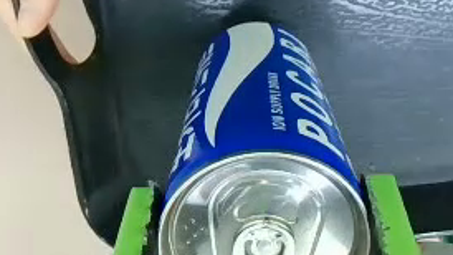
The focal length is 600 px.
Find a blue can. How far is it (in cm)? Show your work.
Location: (260, 144)
Endpoints: (171, 173), (356, 173)
Size in pixels = 356 - 171 = 185 px
Real size ≈ 4.3 cm
Distance = focal length × real size / size in pixels = 600 × 4.3 / 185 = 13.9 cm
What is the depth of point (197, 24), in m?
0.292
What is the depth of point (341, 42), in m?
0.288
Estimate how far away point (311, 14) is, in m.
0.286
